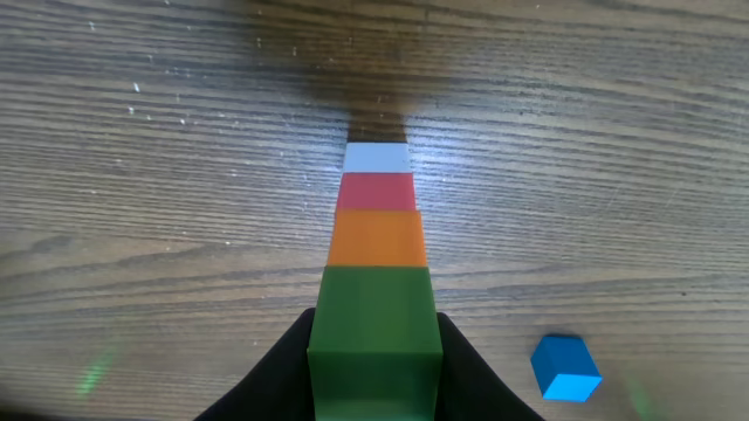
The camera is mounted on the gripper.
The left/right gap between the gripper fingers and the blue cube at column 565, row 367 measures 10.4 centimetres to the right.
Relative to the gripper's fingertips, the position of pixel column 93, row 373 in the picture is lower.
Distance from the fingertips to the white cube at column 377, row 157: 7.2 centimetres.
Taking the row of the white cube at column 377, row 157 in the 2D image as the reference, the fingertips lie below it.
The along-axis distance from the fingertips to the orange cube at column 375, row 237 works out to 2.0 centimetres.
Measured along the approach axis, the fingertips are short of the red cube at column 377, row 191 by 4.4 centimetres.
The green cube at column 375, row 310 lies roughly 1.4 centimetres from the fingertips.
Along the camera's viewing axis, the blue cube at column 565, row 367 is 21.7 centimetres out.
